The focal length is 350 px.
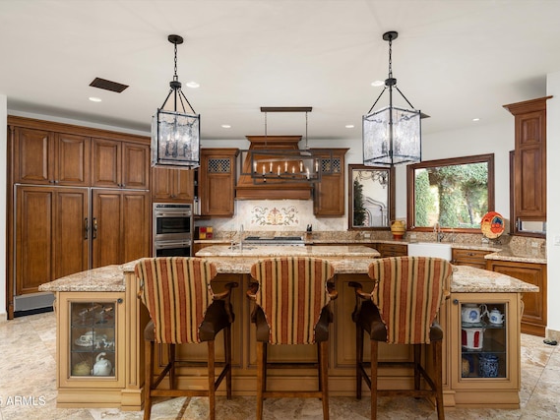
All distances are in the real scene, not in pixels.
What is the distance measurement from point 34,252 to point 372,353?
171 inches

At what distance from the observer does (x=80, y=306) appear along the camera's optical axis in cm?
246

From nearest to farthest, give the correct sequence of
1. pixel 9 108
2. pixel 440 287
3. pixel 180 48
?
pixel 440 287, pixel 180 48, pixel 9 108

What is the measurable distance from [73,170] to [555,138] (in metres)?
5.69

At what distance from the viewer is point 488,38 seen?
8.94ft

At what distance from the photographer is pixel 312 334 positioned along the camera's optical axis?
2044 mm

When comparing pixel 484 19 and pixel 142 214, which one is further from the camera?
pixel 142 214

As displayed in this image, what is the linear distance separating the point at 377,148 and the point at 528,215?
94.6 inches

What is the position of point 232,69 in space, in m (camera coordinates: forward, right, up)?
(3.38, -0.45, 1.36)

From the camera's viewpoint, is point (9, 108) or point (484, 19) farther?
point (9, 108)

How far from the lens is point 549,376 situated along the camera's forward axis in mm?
2767

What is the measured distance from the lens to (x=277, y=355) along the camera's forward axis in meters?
2.54

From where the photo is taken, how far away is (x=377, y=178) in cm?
637

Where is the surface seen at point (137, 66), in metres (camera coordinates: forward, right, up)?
(3.35, -1.35, 1.36)

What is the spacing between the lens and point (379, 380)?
2.49m

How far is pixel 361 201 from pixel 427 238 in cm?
131

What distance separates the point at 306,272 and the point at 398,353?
1.12 metres

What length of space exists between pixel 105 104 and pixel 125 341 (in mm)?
3303

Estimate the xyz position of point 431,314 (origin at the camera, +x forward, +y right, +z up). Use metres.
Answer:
(2.03, 0.89, -0.61)

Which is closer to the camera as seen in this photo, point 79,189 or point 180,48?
point 180,48

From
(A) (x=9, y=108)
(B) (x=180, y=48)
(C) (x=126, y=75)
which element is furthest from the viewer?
(A) (x=9, y=108)

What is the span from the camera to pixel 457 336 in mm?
2338

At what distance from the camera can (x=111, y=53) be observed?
10.1 ft
